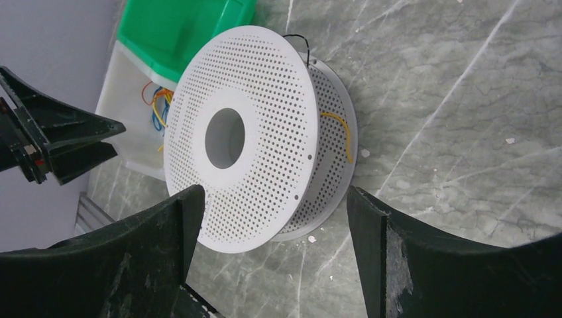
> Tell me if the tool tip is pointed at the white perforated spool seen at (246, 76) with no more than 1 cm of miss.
no
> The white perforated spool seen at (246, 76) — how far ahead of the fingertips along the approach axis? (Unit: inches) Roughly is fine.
about 5 in
